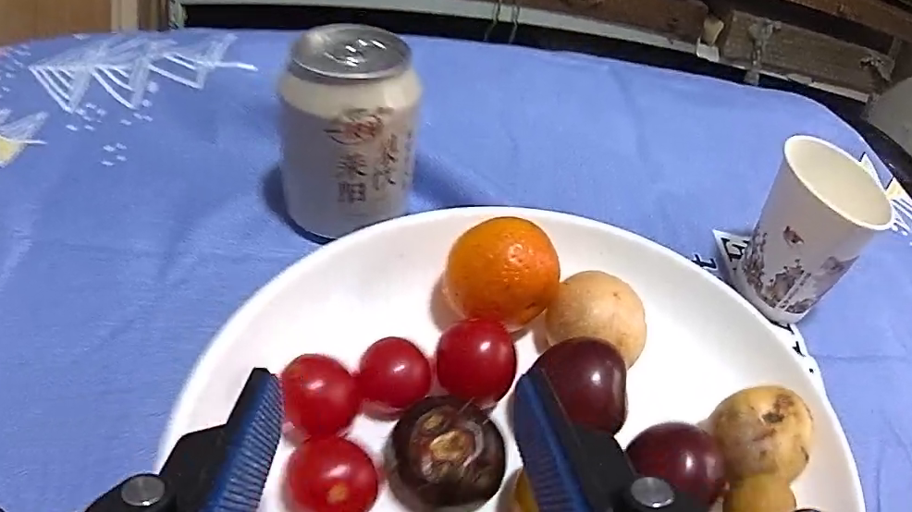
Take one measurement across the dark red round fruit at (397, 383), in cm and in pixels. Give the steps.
True size ≈ 2.5 cm
Edge pixels: (371, 345), (412, 405)
Size in pixels = sqrt((412 - 371)^2 + (405 - 345)^2) = 73 px
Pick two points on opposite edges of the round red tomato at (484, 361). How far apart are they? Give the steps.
True size ≈ 2.9 cm
Edge pixels: (436, 361), (516, 361)
Size in pixels = 516 - 436 = 80 px
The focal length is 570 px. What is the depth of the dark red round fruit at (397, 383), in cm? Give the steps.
Depth = focal length * true size / size in pixels = 570 * 2.5 / 73 = 19.5 cm
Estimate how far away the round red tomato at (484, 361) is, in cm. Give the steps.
Depth = focal length * true size / size in pixels = 570 * 2.9 / 80 = 20.7 cm
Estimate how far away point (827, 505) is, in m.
0.159
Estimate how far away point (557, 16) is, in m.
1.122
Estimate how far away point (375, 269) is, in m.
0.229
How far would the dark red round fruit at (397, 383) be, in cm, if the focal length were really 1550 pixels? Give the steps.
Depth = focal length * true size / size in pixels = 1550 * 2.5 / 73 = 53.1 cm
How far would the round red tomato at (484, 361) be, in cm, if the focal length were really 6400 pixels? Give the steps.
Depth = focal length * true size / size in pixels = 6400 * 2.9 / 80 = 232.0 cm
